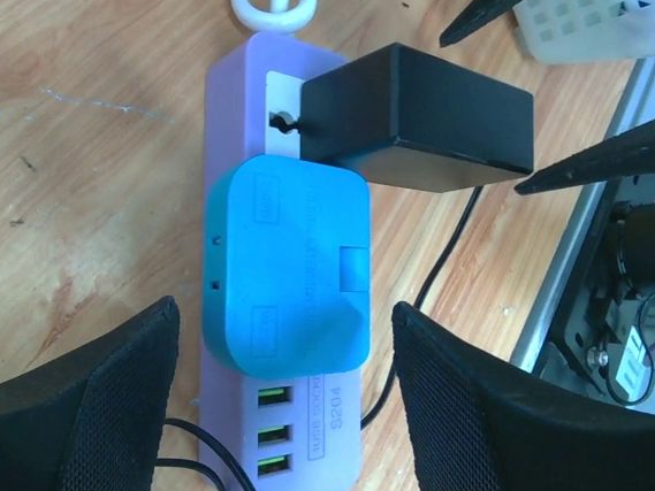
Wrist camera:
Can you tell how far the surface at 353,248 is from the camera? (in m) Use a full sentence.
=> The range from the camera to the surface at 353,248 is 0.162 metres.
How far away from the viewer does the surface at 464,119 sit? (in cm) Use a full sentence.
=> The estimated depth of the surface at 464,119 from the camera is 15.5 centimetres.
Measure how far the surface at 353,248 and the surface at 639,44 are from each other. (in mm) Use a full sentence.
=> The real-world distance between the surface at 353,248 and the surface at 639,44 is approximately 207 millimetres.
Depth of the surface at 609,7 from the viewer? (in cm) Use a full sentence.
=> Seen from the camera, the surface at 609,7 lies at a depth of 25.7 centimetres.
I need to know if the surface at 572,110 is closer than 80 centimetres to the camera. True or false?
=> true
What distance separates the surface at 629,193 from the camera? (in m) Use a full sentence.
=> From the lens, the surface at 629,193 is about 0.377 metres away.
